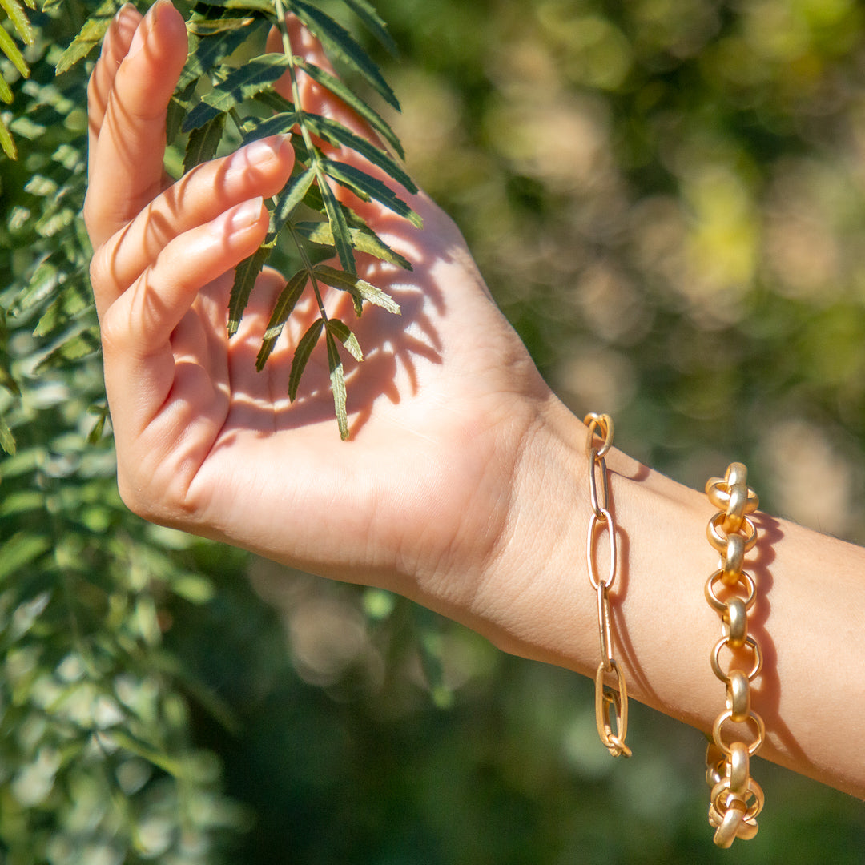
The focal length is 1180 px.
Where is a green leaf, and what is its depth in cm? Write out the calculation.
Pixel: (357, 241)
Endpoints: (295, 225), (410, 261)
Size in the image = √((410 - 295)² + (261 - 225)²) = 121 px
Physical size ≈ 2.3 cm
Distance from the camera = focal length × physical size / size in the image = 1180 × 2.3 / 121 = 22.4 cm
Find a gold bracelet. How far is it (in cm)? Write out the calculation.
Pixel: (736, 637)
Endpoints: (734, 463), (734, 839)
Size in the image = 839 - 463 = 376 px
Physical size ≈ 8.1 cm
Distance from the camera = focal length × physical size / size in the image = 1180 × 8.1 / 376 = 25.4 cm
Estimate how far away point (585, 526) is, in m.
0.272
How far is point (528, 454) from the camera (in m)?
0.275
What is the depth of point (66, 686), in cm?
25.8
